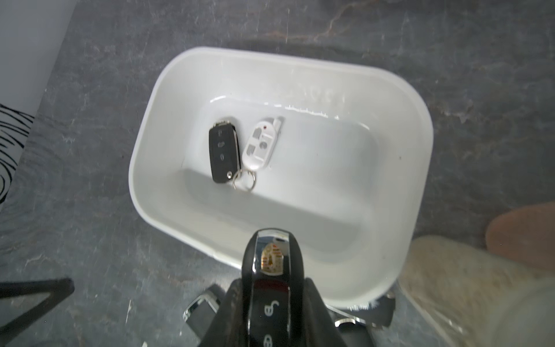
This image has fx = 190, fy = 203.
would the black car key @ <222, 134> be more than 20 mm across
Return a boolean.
true

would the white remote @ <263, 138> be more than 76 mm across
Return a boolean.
false

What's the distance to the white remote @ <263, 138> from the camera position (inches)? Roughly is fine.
~9 in

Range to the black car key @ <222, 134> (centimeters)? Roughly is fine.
~23 cm

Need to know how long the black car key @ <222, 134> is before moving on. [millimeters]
~67 mm

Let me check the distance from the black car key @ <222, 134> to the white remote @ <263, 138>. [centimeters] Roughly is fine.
~5 cm

